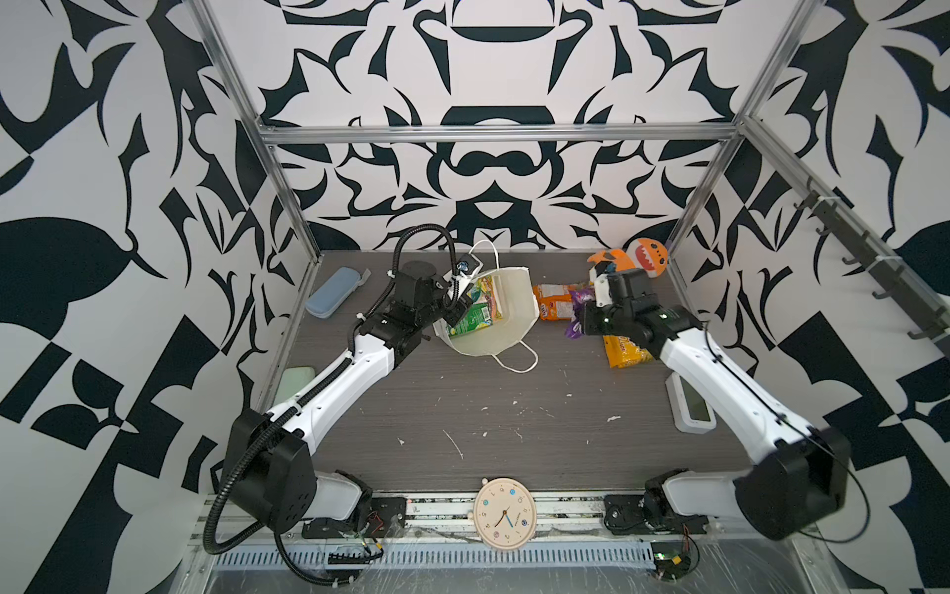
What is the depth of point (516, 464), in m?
0.828
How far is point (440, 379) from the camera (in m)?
0.954
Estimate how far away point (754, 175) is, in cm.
89.1
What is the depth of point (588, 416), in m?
0.884
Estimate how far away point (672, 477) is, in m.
0.664
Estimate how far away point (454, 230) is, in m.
1.218
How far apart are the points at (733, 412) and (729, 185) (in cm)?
76.7
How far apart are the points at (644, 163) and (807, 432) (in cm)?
80.6
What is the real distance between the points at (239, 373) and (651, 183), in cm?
120.5
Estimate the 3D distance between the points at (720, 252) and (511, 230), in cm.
59.9
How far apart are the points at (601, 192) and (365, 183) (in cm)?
69.4
